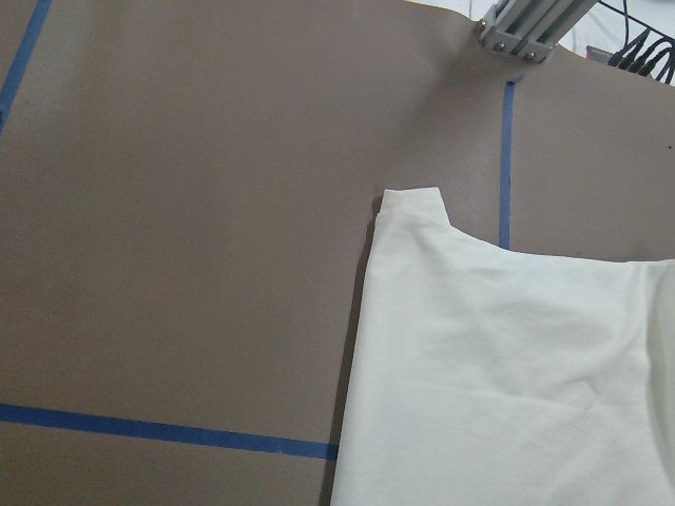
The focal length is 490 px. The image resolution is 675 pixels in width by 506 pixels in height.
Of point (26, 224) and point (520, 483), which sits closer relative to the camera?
point (26, 224)

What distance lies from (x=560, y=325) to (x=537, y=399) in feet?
0.218

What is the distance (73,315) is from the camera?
0.320 metres

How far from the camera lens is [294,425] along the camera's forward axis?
334 mm

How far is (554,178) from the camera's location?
44.7 centimetres

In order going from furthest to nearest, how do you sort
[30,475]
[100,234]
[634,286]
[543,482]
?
[634,286], [543,482], [100,234], [30,475]

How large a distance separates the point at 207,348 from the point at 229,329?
0.019 metres

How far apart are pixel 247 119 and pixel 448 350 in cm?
24.0

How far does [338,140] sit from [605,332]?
27.8 cm

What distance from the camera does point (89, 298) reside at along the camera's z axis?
0.325 m

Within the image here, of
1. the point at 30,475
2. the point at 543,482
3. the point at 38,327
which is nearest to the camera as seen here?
the point at 30,475

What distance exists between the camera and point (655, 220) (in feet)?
1.520

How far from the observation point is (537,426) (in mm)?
374

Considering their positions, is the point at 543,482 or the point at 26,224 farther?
the point at 543,482

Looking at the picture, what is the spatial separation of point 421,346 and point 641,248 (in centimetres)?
24.2

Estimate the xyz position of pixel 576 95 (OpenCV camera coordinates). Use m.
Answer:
(0.235, -0.158, 0.482)

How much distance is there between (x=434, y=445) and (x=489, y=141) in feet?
0.865

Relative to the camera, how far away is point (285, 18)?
1.392 feet

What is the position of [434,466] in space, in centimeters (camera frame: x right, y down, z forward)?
(6.8, 14.9, 34.8)

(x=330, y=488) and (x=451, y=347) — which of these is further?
(x=451, y=347)

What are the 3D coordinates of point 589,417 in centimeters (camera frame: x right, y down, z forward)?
(19.8, 12.8, 38.6)

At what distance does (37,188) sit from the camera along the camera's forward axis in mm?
337

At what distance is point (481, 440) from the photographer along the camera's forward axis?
361mm
